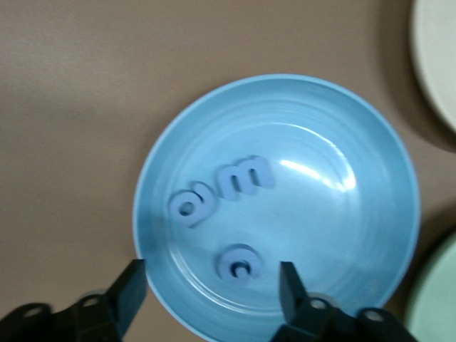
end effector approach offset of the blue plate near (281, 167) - 4.4 centimeters.
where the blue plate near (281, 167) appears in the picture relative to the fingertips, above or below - Above.
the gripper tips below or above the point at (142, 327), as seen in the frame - Above.
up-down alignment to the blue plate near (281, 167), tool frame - Up by 6.3 centimeters.
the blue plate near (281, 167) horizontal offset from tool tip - Right by 4.7 centimeters.
